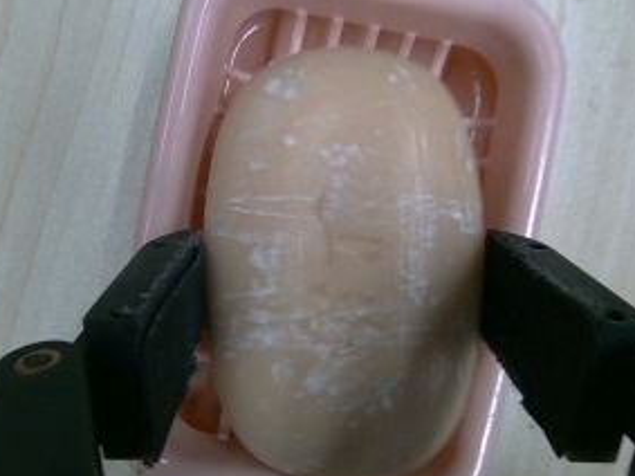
Q: Is the distance from the camera to the pink slatted soap dish near x=541, y=88 smaller than the distance from the camera to the surface at x=23, y=28? Answer in JSON.
A: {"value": true}
Q: Let me know the depth of the surface at x=584, y=165. Answer in millimeters. Answer in JSON.
A: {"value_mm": 141}
Q: distance from camera to the surface at x=19, y=95? Answer in millimeters. Answer in JSON.
A: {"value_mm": 129}
Q: Looking at this photo, what's the depth of the surface at x=447, y=288? Answer in millimeters. Answer in JSON.
A: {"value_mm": 83}
